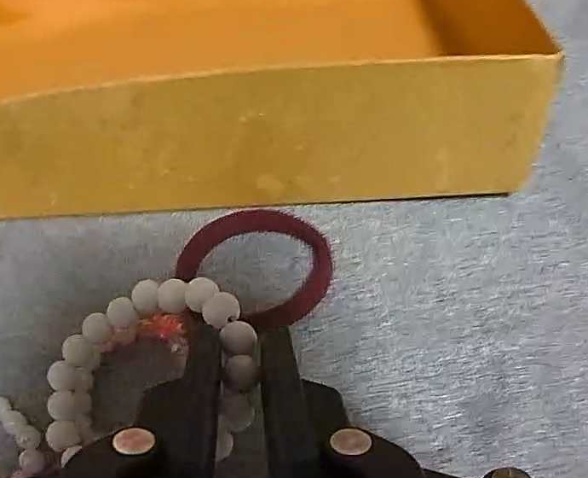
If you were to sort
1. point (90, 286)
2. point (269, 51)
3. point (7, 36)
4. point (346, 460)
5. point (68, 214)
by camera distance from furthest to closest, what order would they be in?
point (7, 36) > point (269, 51) > point (68, 214) > point (90, 286) > point (346, 460)

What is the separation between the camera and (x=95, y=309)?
0.171 metres

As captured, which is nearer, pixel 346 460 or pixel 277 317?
pixel 346 460

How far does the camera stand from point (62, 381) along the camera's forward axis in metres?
0.131

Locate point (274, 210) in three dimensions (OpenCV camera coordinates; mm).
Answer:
(-7, -10, 189)

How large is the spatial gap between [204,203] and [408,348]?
0.090 meters

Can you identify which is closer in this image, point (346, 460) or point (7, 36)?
point (346, 460)

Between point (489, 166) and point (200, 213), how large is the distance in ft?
0.356

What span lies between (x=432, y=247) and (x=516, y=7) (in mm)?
98

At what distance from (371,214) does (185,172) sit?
2.72 inches

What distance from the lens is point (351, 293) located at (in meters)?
0.171

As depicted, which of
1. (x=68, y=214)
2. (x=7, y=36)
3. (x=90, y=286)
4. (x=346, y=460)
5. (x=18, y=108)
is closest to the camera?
(x=346, y=460)

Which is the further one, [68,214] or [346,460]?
[68,214]

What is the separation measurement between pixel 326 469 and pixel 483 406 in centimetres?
8.7

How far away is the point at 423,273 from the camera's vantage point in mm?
174

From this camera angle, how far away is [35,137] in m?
0.165

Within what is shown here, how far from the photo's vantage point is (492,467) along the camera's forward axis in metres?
0.132

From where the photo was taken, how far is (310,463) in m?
0.075

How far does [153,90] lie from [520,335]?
0.457 feet

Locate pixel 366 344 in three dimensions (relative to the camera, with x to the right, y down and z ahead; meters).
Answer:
(0.023, 0.033, 0.159)

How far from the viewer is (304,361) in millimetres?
156

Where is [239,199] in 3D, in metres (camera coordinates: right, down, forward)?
(-0.020, -0.014, 0.191)

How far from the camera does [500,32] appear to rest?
0.636 ft
